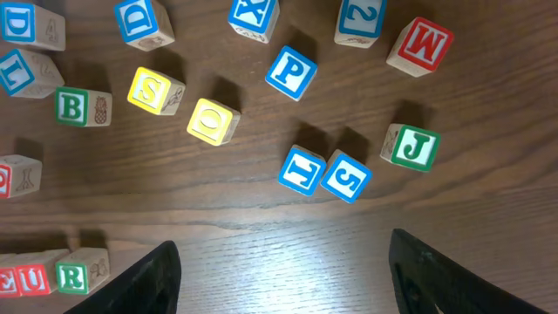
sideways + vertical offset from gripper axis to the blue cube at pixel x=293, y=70 1 cm right; 4 cm up.
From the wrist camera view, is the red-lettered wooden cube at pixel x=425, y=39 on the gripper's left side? No.
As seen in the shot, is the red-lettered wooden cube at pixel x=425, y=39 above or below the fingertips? Above.
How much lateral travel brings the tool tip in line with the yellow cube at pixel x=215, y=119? 5 cm left.
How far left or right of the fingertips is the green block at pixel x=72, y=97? 17 cm left.
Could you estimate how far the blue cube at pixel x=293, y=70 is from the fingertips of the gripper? 15 cm.
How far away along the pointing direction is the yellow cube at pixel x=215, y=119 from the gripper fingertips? 14 cm.
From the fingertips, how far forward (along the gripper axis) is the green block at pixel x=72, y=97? 16 cm.
